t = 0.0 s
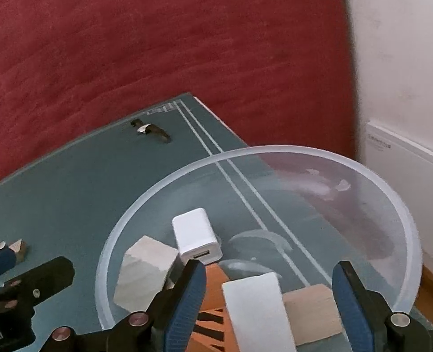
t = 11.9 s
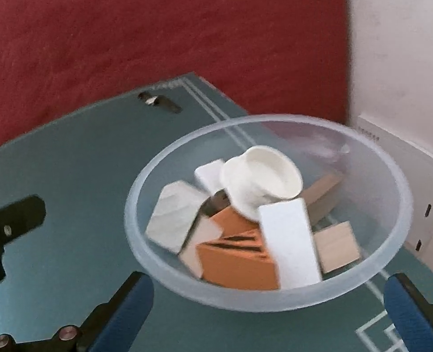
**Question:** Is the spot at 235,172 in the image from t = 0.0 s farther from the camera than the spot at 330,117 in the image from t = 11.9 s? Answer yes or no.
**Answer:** No

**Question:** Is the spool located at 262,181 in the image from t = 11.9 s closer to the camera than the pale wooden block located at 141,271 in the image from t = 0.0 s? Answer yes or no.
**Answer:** No

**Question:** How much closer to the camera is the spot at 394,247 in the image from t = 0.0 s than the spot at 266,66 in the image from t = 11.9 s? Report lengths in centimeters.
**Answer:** 58.5 centimeters

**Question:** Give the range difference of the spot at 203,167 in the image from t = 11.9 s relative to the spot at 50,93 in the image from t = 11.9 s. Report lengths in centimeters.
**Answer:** -34.4 centimeters

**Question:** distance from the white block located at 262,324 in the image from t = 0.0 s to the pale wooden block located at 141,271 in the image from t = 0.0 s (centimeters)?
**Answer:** 8.2 centimeters

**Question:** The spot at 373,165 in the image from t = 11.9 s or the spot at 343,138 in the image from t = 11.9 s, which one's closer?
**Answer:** The spot at 373,165 in the image from t = 11.9 s

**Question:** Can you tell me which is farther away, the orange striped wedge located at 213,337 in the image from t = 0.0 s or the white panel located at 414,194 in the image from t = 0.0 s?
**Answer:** The white panel

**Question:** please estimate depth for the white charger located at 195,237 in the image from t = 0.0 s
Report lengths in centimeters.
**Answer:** 20.0 centimeters

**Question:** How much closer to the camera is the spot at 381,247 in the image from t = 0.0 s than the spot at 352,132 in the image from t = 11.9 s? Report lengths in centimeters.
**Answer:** 8.8 centimeters

